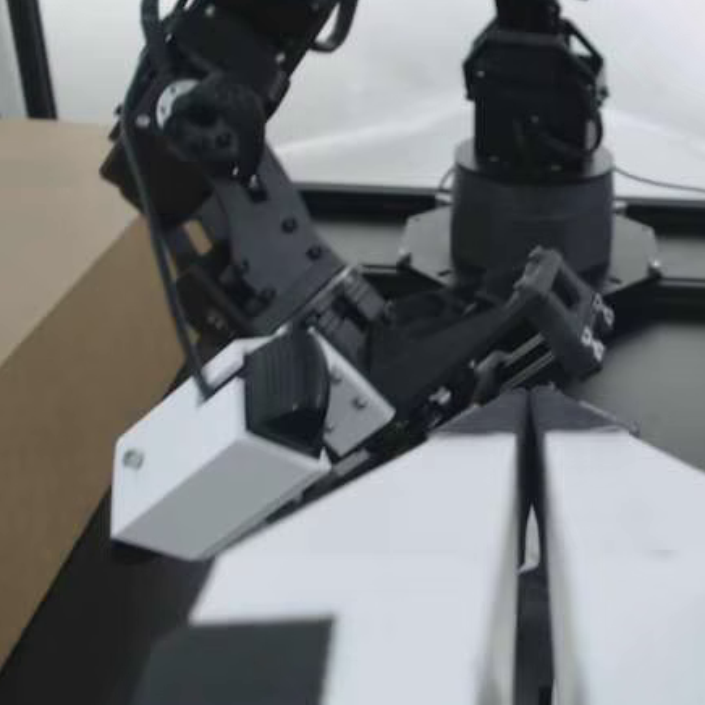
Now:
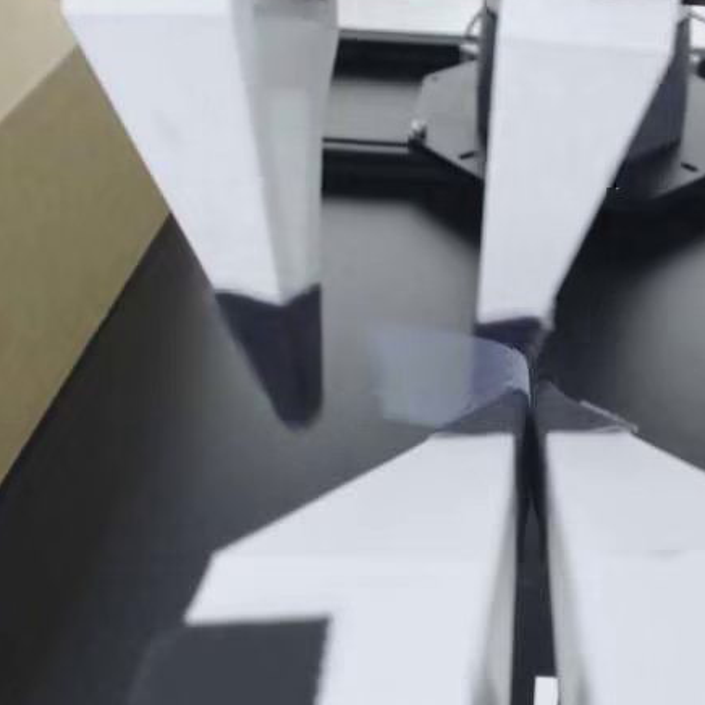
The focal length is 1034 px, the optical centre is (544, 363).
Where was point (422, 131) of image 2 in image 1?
[408, 257]
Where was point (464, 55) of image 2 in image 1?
[439, 202]
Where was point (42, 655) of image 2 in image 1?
[143, 607]
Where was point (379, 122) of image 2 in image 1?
[371, 252]
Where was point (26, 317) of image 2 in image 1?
[123, 379]
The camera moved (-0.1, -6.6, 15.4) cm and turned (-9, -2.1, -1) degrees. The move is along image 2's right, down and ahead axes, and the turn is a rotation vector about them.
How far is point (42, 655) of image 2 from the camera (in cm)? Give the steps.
In image 1: (143, 607)
Lens distortion: small
Corrected for the turn = (143, 607) rotated by (9, 2.1, 1) degrees = (192, 432)
Disparity in y = 432 − 655 = -223 px
Pixels from centre = 432 − 363 = 69 px
Depth = (focal length × move down − pixels from centre × move ahead) / disparity = (1034 × (-6.6) − 69 × 15.4) / (-223) = (-6824.4 − 1062.6) / (-223) = -7887 / (-223) = 35.4 cm
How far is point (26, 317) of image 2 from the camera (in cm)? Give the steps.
In image 1: (123, 379)
Lens distortion: small
Corrected for the turn = (123, 379) rotated by (9, 2.1, 1) degrees = (164, 209)
Disparity in x = 164 − 26 = 138 px
Pixels from centre = 164 − 544 = -380 px
Depth = (focal length × move right − pixels from centre × move ahead) / disparity = (1034 × (-0.1) − (-380) × 15.4) / 138 = (-103.4 − (-5852)) / 138 = 5748.6 / 138 = 41.7 cm
